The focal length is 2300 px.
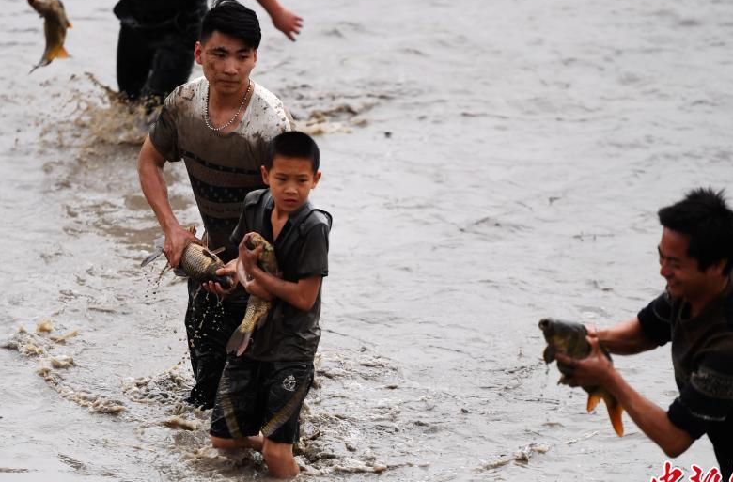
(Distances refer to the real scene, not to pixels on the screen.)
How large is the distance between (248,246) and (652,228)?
7.32 meters

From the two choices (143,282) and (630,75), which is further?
(630,75)

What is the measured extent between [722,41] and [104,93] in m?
7.24

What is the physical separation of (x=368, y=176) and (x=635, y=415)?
10.4 meters

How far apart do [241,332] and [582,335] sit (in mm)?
2070

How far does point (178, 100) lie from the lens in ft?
33.0

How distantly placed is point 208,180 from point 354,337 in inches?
120

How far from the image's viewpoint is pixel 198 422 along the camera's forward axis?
10817 mm

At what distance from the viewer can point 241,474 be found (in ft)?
32.4

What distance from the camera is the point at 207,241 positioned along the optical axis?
10.5 m

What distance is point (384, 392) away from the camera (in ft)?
38.6

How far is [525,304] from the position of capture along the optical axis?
45.1ft

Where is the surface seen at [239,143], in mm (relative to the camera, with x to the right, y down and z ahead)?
(-543, -417, 9802)

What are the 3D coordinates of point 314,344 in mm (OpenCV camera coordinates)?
(-214, 424, 9420)

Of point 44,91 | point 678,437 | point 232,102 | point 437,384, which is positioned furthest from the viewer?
point 44,91

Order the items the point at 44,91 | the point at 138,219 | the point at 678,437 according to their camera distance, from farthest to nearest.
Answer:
the point at 44,91 > the point at 138,219 > the point at 678,437

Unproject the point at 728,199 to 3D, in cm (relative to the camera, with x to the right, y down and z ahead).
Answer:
(266, -30, 1684)

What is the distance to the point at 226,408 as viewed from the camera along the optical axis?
9755mm

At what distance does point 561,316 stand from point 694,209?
626 centimetres

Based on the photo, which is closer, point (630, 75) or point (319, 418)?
point (319, 418)

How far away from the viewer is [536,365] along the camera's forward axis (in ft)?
40.7

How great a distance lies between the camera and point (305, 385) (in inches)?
374

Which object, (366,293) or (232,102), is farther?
(366,293)
